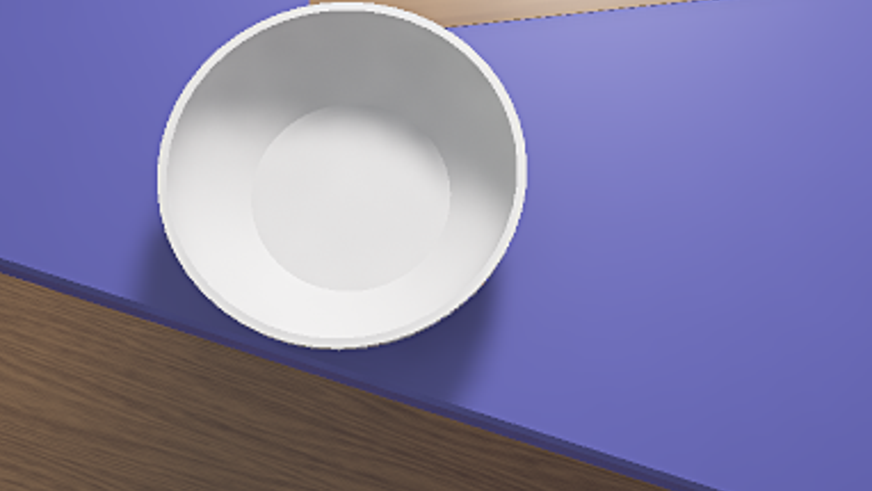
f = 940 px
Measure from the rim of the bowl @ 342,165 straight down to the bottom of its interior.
about 2.7 cm
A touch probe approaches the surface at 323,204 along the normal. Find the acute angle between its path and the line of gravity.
about 0 degrees
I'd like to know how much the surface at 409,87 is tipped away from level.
about 35 degrees
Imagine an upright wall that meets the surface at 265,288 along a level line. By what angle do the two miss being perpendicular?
about 37 degrees
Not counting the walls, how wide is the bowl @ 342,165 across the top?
about 11.0 cm
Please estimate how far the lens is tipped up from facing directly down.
about 16 degrees
